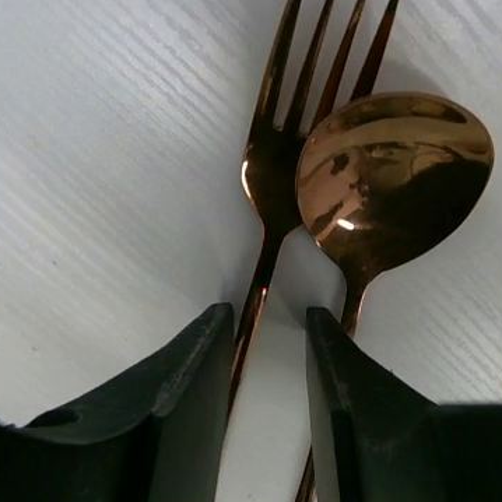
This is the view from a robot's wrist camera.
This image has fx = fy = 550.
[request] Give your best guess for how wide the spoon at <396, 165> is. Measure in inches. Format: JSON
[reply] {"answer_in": 1.7}
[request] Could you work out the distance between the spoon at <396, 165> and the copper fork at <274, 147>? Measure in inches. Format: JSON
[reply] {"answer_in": 1.2}
